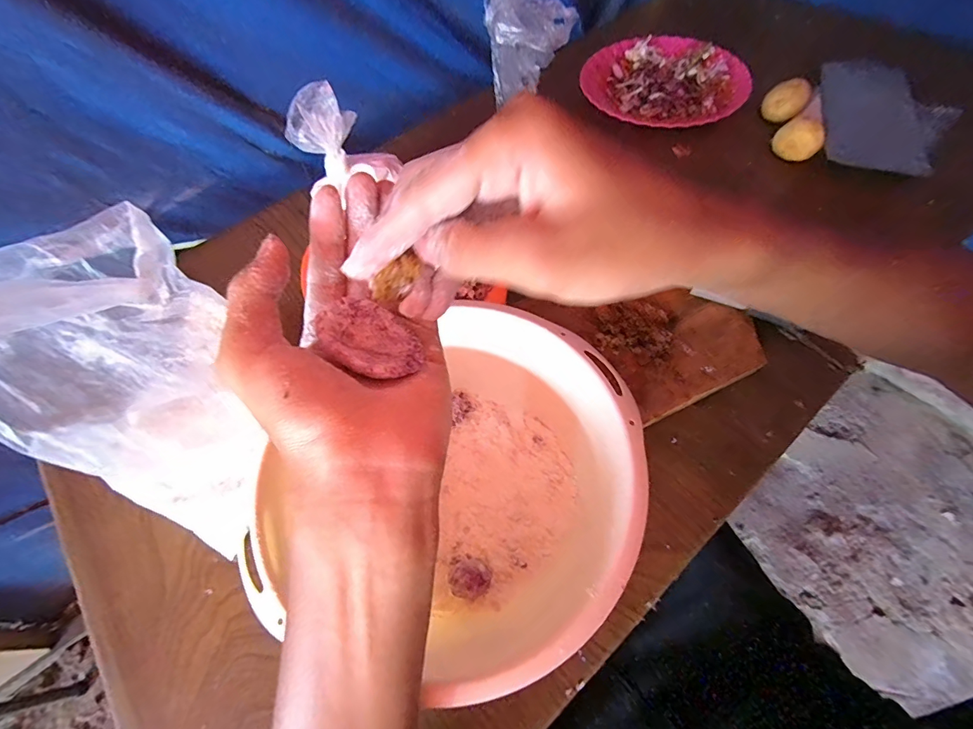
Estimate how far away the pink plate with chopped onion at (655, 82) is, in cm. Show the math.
Opposite edges: (578, 81), (752, 81)
Real size ~ 23.8 cm
Size in the image = 752 - 578 = 174 px
Focal length ~ 420 px
Distance from the camera = focal length * real size / size in the image = 420 * 23.8 / 174 = 57.4 cm
